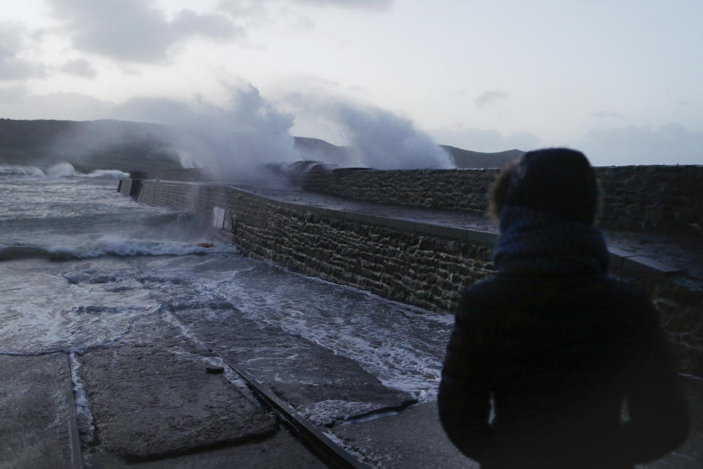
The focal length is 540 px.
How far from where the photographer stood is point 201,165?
3111 centimetres

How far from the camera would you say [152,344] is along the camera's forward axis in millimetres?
6473

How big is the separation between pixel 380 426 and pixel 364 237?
20.6ft

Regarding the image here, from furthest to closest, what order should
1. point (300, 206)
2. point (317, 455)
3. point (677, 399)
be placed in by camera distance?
point (300, 206) > point (317, 455) > point (677, 399)

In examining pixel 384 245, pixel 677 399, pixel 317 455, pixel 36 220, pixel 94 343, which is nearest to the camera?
pixel 677 399

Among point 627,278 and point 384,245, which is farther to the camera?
point 384,245

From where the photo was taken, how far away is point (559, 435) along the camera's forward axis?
4.23ft

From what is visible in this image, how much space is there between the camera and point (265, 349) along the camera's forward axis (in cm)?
640

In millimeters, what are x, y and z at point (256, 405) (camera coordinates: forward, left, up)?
(4582, 797, -1438)

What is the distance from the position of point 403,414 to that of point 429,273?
4.38 m

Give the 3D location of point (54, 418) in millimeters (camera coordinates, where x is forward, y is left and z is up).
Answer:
(4258, 2320, -1439)

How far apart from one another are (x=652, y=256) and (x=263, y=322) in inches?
201

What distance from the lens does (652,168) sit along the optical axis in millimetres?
7562

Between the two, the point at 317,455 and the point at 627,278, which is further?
the point at 627,278

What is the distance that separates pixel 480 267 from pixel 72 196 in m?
37.2

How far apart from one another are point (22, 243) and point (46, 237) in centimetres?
276

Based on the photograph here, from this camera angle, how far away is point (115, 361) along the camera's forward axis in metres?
5.78

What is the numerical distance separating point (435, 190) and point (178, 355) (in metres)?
8.11

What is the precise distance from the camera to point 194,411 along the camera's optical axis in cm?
443

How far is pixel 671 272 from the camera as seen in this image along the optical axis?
5.18 m

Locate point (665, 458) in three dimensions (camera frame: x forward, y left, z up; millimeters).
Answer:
(3600, -2073, -1478)

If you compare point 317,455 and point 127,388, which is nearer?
point 317,455

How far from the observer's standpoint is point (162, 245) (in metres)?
16.7
